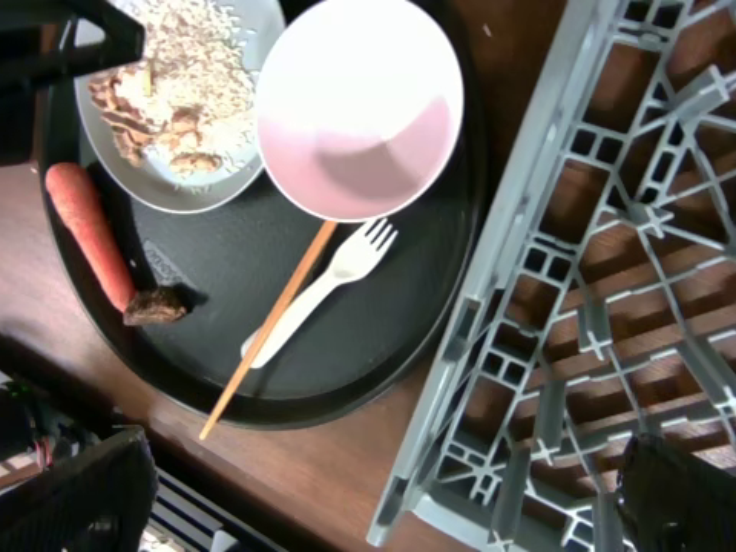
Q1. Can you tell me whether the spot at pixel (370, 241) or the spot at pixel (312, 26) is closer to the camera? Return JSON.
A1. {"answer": "spot at pixel (312, 26)"}

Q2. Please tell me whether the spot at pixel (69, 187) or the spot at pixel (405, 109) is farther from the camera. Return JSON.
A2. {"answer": "spot at pixel (69, 187)"}

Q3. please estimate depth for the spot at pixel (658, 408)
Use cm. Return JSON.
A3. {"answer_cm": 27.8}

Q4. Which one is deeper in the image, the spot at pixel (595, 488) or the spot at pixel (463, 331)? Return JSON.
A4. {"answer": "spot at pixel (595, 488)"}

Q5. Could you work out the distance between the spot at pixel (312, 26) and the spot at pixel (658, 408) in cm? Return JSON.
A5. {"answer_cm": 29.2}

